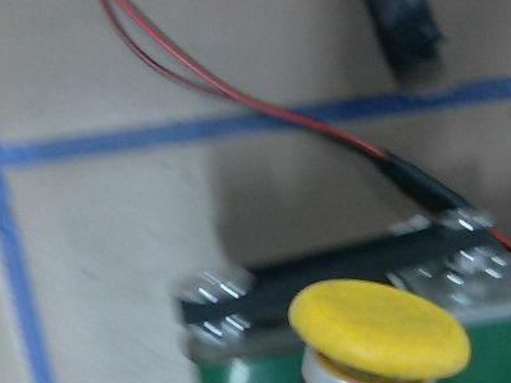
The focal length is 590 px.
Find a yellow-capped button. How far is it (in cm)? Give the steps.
Position in the image: (382, 332)
Edge pixels: (292, 303), (468, 360)
Span in pixels = √((468 − 292)² + (360 − 303)²) = 185 px
Real span ≈ 4.5 cm
Depth = focal length × real span ÷ span in pixels = 590 × 4.5 ÷ 185 = 14.4 cm
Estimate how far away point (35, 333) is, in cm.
27.5
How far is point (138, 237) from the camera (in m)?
0.263
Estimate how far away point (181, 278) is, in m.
0.271
